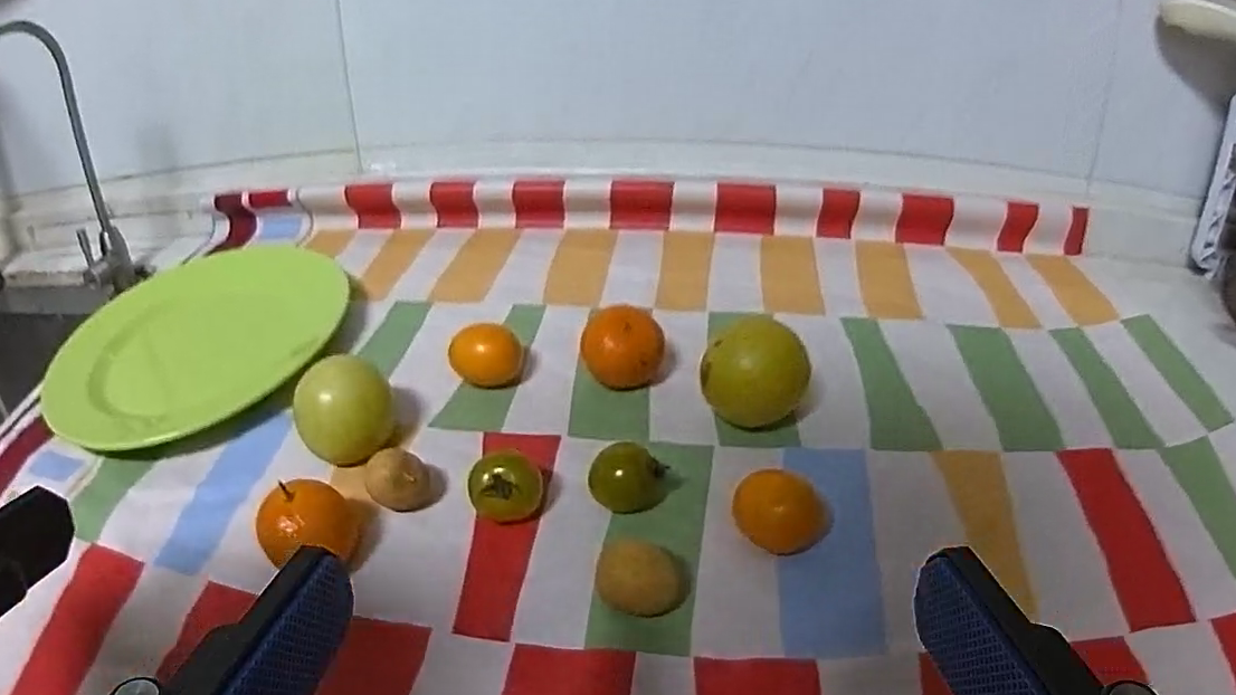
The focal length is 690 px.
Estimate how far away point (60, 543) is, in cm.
11.0
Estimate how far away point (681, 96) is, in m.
0.47
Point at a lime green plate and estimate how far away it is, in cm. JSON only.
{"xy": [210, 335], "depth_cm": 38.6}
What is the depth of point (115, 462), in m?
0.29
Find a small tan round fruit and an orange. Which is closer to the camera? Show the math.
Small tan round fruit: at (638, 578), depth ~ 22.8 cm
Orange: at (620, 340), depth ~ 33.1 cm
Depths: 22.8 < 33.1
Closer: small tan round fruit
